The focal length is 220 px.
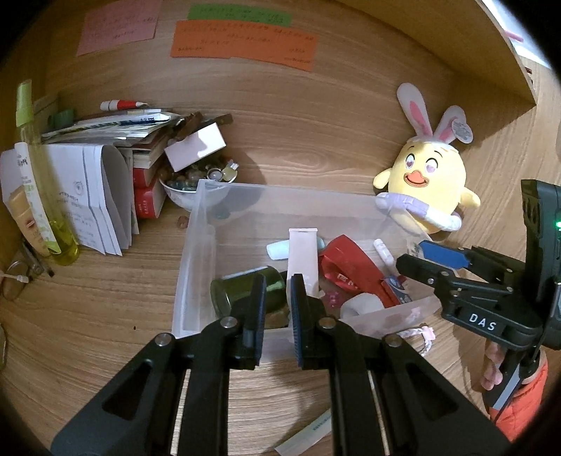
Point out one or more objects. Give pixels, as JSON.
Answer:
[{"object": "clear plastic bin", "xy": [196, 259]}, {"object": "green jar", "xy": [242, 287]}, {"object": "green spray bottle", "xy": [42, 175]}, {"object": "white strip", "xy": [305, 435]}]

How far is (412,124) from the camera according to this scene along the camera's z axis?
323 mm

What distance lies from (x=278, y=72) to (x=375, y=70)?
0.549 feet

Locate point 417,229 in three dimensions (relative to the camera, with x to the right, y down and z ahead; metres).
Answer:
(0.171, 0.003, 0.231)

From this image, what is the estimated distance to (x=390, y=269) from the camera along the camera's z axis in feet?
0.836

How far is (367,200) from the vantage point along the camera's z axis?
26.2 centimetres

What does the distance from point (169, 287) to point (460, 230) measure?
1.606ft

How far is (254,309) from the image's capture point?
0.086 meters

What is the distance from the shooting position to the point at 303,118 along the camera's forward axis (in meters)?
0.309

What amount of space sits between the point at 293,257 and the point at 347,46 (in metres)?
0.325

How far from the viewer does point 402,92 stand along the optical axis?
0.934ft

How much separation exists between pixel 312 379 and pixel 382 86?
426mm

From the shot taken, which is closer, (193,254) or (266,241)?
(193,254)

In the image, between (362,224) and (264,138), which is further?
(264,138)

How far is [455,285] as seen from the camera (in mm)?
108

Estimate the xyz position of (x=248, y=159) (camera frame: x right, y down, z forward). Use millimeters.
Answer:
(-52, -110, 333)

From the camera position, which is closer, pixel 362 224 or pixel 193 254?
pixel 193 254

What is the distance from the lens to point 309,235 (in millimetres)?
242
